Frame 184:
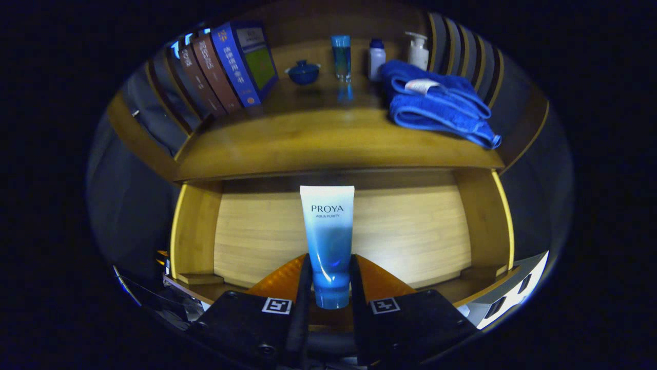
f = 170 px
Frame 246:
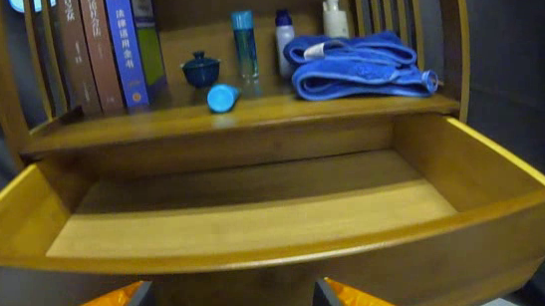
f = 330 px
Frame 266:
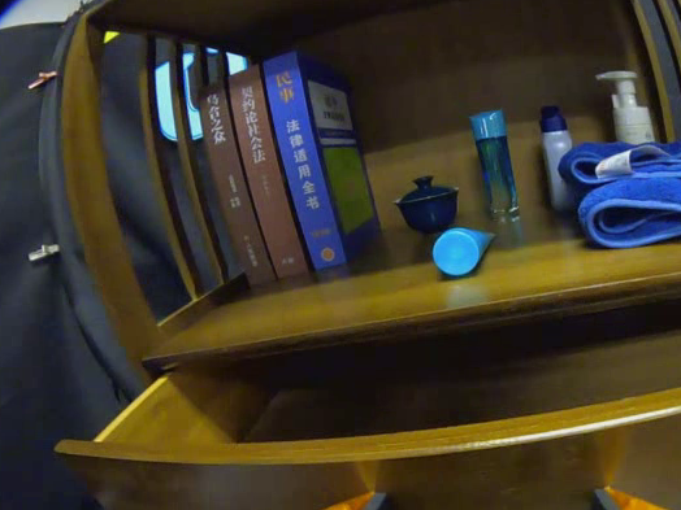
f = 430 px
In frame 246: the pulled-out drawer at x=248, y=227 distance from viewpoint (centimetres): 34.7
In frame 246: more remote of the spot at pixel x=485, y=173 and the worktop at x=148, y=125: worktop at x=148, y=125
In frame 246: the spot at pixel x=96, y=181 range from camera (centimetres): 46.0
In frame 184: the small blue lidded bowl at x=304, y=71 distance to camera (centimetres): 23.4
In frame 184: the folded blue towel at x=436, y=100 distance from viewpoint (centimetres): 14.5
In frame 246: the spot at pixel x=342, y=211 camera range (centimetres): 36.2
